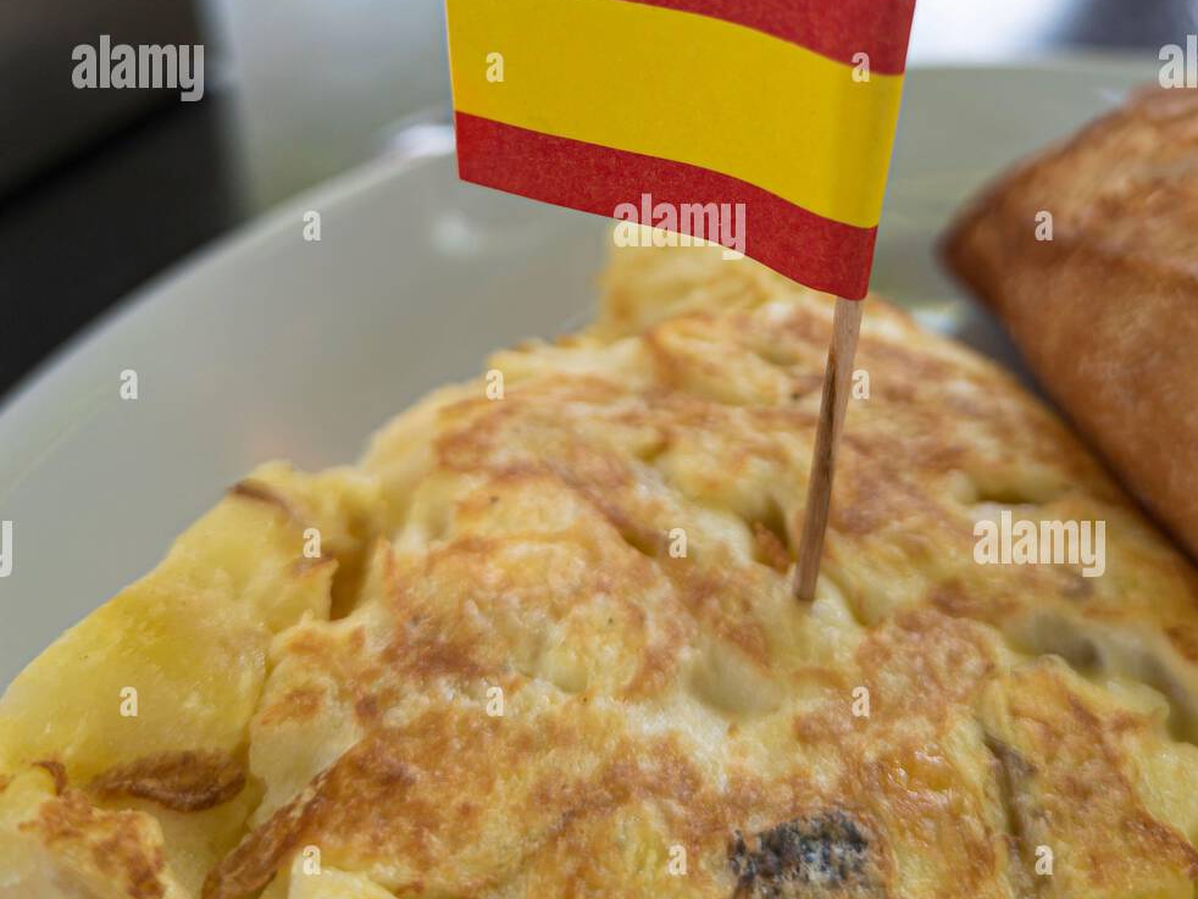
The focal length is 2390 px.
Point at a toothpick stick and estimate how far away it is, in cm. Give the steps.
Location: (826, 442)
Edges: (803, 598), (850, 303)
Size in the image = sqrt((850 - 803)^2 + (598 - 303)^2) = 299 px
Physical size: about 2.4 cm
Depth = focal length * physical size / size in the image = 2390 * 2.4 / 299 = 19.2 cm
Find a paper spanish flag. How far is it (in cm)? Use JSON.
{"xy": [674, 81], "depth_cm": 18.3}
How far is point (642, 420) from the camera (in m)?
0.218
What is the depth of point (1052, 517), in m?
0.213
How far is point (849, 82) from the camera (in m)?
0.171
